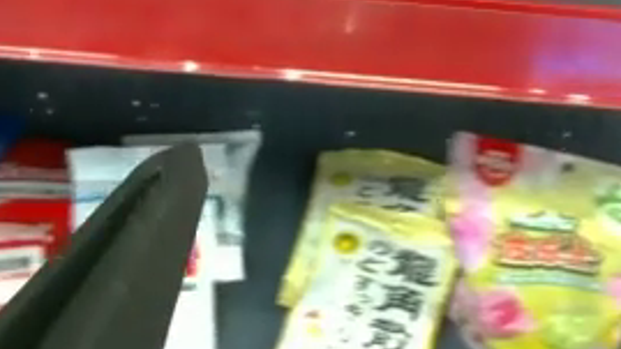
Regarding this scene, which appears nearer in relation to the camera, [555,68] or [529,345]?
[555,68]

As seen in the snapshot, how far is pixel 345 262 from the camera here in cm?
68.4

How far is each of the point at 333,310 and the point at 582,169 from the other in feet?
0.808

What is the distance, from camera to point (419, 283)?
2.187ft

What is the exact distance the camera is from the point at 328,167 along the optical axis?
0.777 metres

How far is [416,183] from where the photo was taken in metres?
0.750

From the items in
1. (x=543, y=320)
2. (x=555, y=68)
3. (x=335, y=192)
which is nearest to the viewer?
(x=555, y=68)

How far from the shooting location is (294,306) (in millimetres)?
684

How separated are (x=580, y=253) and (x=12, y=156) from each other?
58.7cm

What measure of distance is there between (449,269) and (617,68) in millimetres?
403

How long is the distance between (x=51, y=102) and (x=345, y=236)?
0.350 metres

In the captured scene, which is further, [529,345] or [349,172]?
[349,172]

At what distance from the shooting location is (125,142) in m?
0.815

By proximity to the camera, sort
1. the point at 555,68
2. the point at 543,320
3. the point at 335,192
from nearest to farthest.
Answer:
the point at 555,68, the point at 543,320, the point at 335,192

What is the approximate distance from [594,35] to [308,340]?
416mm

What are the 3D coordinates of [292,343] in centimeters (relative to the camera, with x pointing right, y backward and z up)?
(-1.3, -64.2, -14.1)

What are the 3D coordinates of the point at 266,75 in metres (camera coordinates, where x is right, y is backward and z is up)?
(-0.017, -0.328, 0.041)

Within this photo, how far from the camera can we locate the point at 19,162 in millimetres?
825

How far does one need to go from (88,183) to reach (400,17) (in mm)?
499

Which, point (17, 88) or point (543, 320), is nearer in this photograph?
point (543, 320)

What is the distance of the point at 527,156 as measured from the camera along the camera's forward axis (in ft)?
1.787

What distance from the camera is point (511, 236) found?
0.557 metres

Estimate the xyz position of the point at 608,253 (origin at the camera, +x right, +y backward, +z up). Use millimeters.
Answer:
(217, -529, -58)
